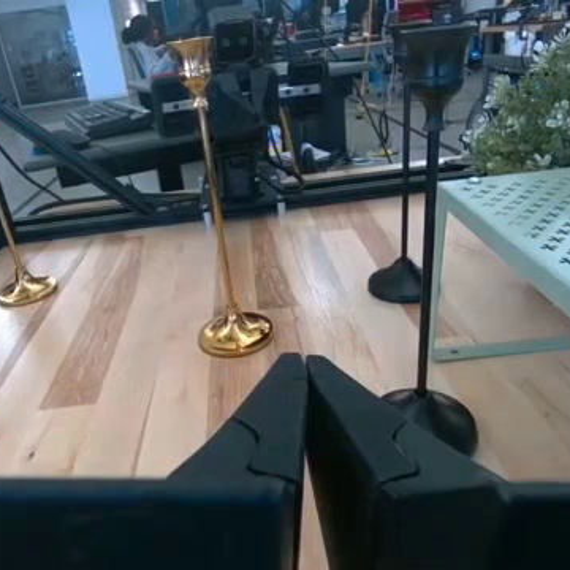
what's the side-to-side gap from the fingers to the black holder at pixel (433, 49)
I need it in cm. 6.4 centimeters right
Operator check: the tall gold holder at pixel (235, 334) left or right of TCP? left
Determine if the end effector, advanced 13 centimeters along its pointing direction, would still be short of the tall gold holder at pixel (235, 334). Answer yes or no. yes
how far do the fingers have to go forward to get to the black holder at pixel (433, 49)
I need it in cm. 14.2 centimeters
